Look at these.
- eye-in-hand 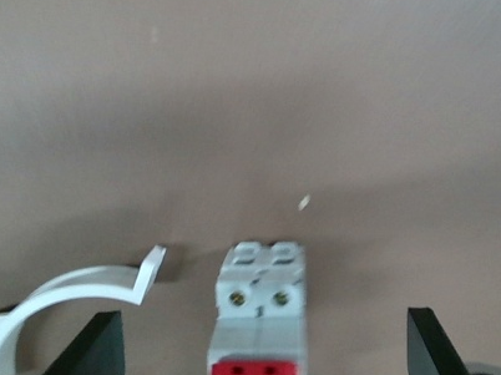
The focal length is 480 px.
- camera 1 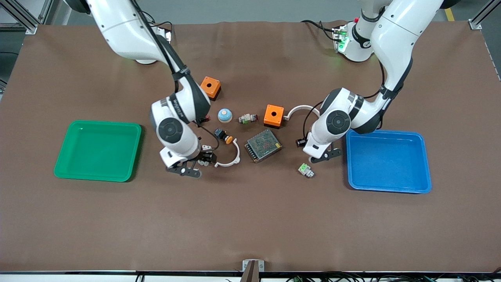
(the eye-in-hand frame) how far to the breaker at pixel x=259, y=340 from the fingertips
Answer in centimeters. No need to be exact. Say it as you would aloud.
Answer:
Two centimetres.
